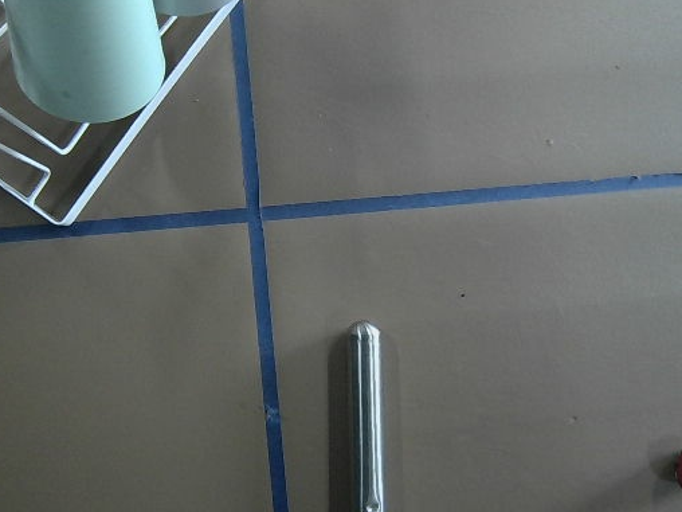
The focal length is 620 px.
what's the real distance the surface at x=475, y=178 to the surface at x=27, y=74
~27.7cm

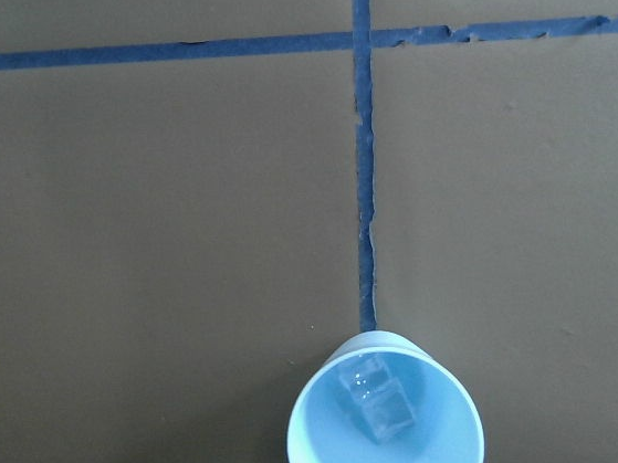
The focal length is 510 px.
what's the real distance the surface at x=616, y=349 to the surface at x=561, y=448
~6.1cm

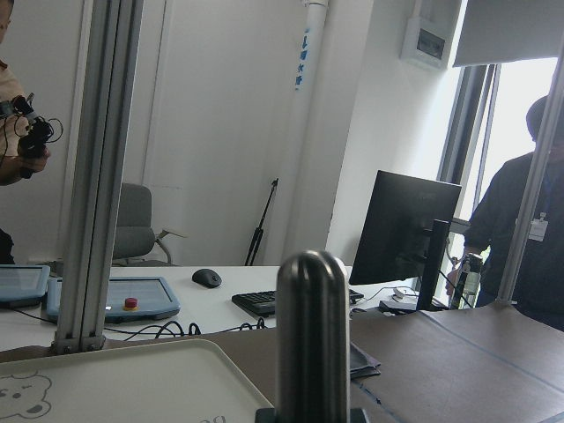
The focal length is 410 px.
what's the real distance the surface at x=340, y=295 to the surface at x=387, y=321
~92.6cm

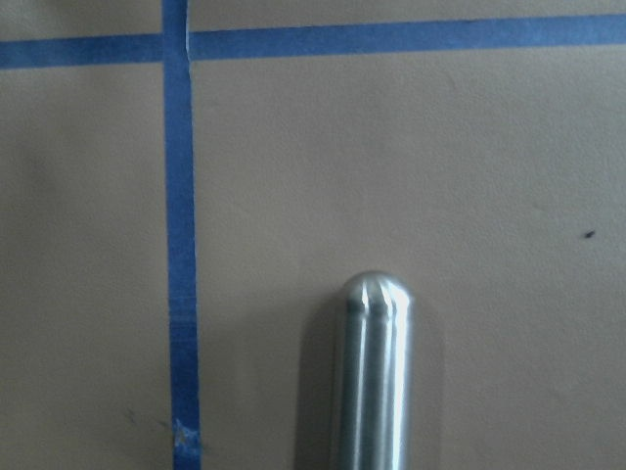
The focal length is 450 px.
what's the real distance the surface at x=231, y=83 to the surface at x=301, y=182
~4.1cm

